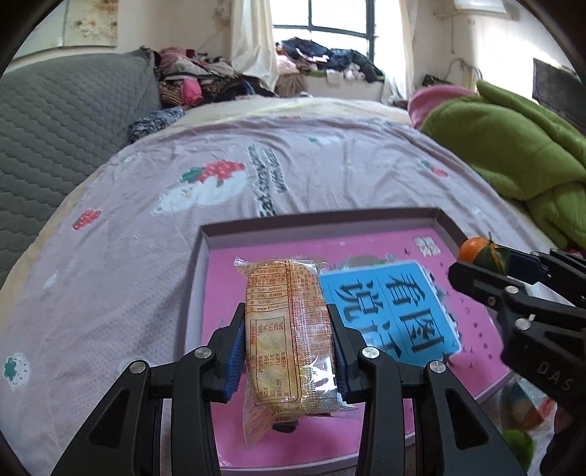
**Question:** Which is nearest the camera out of the spot at pixel x=386, y=120 and the spot at pixel x=211, y=191?
**Answer:** The nearer to the camera, of the spot at pixel x=386, y=120 and the spot at pixel x=211, y=191, is the spot at pixel x=211, y=191.

**Question:** Compare the depth of the spot at pixel x=185, y=115 and the spot at pixel x=386, y=316. Which is farther?
**Answer:** Of the spot at pixel x=185, y=115 and the spot at pixel x=386, y=316, the more distant from the viewpoint is the spot at pixel x=185, y=115.

**Question:** between the spot at pixel x=407, y=215 and the spot at pixel x=341, y=153 which is further from camera
**Answer:** Between the spot at pixel x=341, y=153 and the spot at pixel x=407, y=215, the one that lies farther from the camera is the spot at pixel x=341, y=153.

**Question:** Tell me the distance between the camera and the spot at pixel x=407, y=328.
**Answer:** The distance between the lens and the spot at pixel x=407, y=328 is 7 inches.

**Question:** What is the distance between the spot at pixel x=341, y=153 and the spot at pixel x=407, y=328, measured point to point?
**Answer:** The Euclidean distance from the spot at pixel x=341, y=153 to the spot at pixel x=407, y=328 measures 14 inches.

**Question:** The spot at pixel x=386, y=316 from the spot at pixel x=386, y=120, distance?
**Answer:** The distance of the spot at pixel x=386, y=316 from the spot at pixel x=386, y=120 is about 30 inches.

**Question:** What is the Euclidean distance between the spot at pixel x=407, y=215 and the spot at pixel x=185, y=115?
**Answer:** The distance from the spot at pixel x=407, y=215 to the spot at pixel x=185, y=115 is 49 inches.

